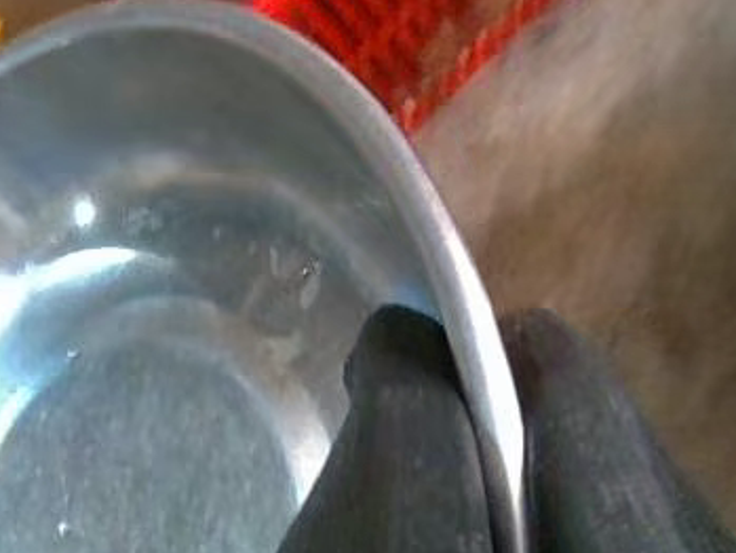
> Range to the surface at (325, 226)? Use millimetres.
Around 136 millimetres.
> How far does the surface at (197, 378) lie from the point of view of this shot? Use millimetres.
Around 151 millimetres.
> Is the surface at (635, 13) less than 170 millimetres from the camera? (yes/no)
No.
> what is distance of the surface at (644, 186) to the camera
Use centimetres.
Around 22.2 centimetres.
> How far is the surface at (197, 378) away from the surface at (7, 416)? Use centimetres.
Around 5.3 centimetres.
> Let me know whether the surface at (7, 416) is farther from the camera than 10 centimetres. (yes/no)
Yes.
